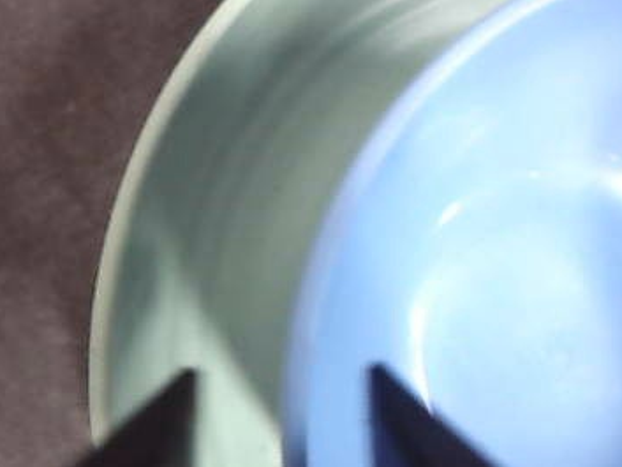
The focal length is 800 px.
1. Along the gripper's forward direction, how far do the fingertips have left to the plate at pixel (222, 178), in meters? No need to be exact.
0.04 meters
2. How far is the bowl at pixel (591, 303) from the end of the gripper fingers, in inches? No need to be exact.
3 inches
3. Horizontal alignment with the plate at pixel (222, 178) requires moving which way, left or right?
left
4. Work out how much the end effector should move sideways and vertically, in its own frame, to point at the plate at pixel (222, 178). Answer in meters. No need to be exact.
left by 0.01 meters; up by 0.02 meters
